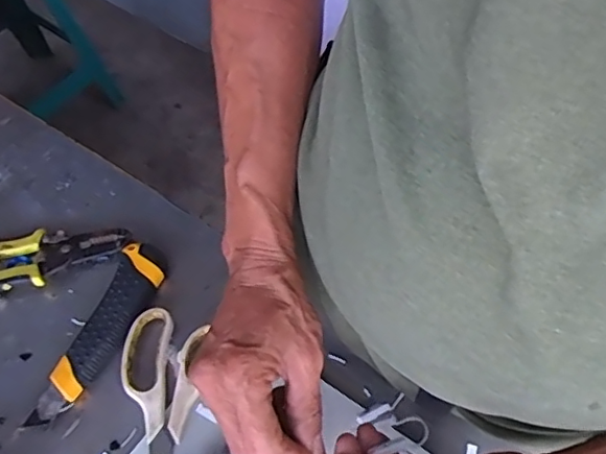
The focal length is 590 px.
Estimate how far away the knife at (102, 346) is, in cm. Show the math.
Edges: (143, 244), (38, 426)
True size across the line of sight ~ 17.1 cm
Size in pixels = sqrt((143 - 38)**2 + (426 - 244)**2) = 210 px
Depth = focal length * true size / size in pixels = 590 * 17.1 / 210 = 48.0 cm
